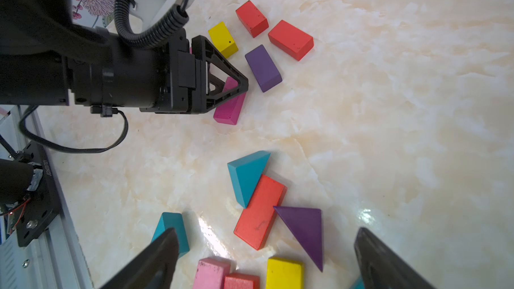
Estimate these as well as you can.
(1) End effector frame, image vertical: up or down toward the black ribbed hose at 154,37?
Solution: Up
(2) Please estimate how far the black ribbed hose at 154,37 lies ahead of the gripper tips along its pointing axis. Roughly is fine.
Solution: 8 cm
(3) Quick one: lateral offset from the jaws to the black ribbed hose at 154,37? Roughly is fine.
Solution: 8 cm left
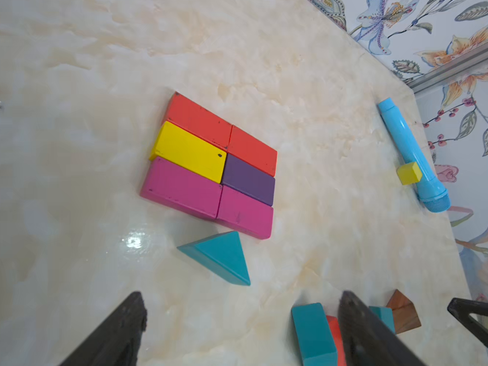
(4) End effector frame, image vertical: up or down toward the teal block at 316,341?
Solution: Down
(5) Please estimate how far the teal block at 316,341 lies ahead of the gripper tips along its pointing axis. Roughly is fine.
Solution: 6 cm
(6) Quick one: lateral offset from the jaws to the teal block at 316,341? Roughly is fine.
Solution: 6 cm right
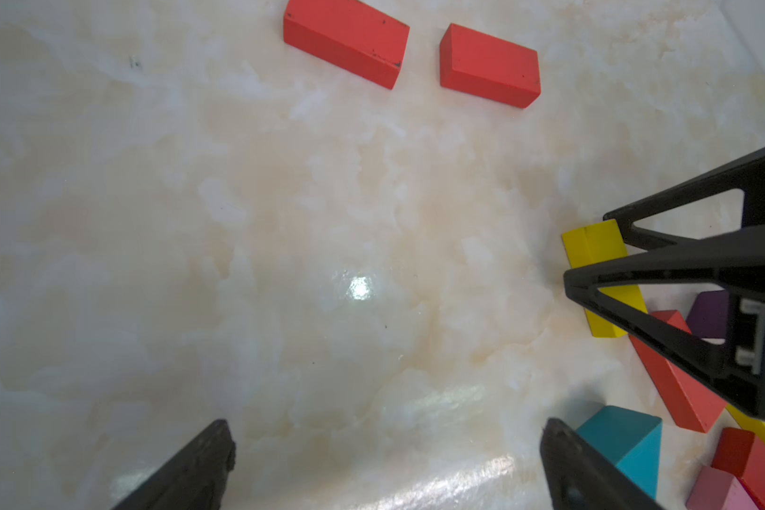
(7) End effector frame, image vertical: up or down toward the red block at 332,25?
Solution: Up
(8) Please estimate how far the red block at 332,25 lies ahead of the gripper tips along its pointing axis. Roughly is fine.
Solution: 12 cm
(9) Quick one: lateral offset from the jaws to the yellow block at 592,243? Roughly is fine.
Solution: 11 cm right
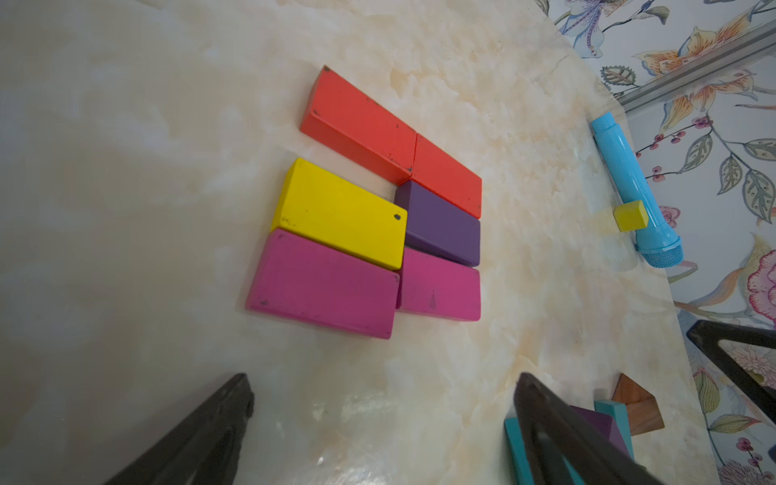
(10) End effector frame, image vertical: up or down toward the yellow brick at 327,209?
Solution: Up
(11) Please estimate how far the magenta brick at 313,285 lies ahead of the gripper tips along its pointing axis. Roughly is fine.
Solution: 2 cm
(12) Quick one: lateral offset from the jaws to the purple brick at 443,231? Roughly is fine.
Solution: 3 cm right
